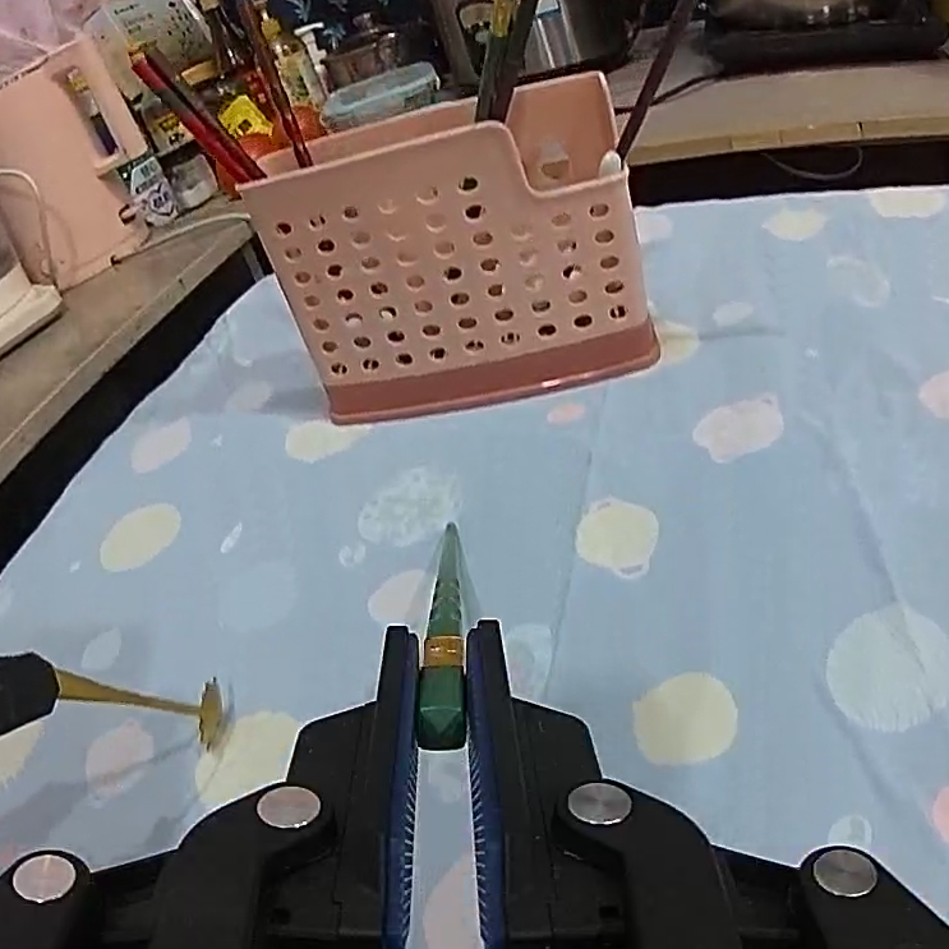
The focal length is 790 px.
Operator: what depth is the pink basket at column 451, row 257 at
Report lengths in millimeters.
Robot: 372 millimeters
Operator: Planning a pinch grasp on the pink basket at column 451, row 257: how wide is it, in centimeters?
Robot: 18.0 centimeters
